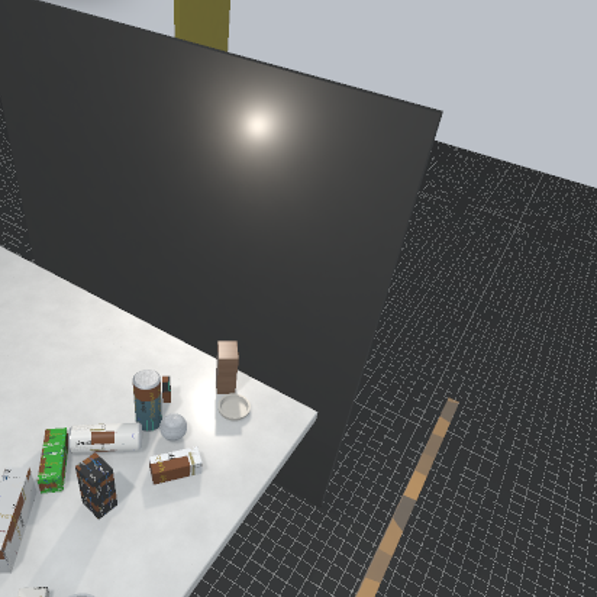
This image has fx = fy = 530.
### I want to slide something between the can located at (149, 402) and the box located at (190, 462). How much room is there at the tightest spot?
About 83 mm.

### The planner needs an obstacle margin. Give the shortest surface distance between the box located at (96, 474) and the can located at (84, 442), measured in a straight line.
About 69 mm.

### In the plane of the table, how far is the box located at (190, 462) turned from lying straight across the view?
About 22 degrees.

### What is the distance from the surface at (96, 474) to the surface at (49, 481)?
About 126 mm.

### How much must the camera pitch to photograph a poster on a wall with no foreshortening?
About 36 degrees.

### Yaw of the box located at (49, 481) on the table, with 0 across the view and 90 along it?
About 77 degrees.

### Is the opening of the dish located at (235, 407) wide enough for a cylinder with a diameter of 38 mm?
Yes.

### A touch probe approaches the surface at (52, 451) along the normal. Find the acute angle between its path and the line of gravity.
About 0 degrees.

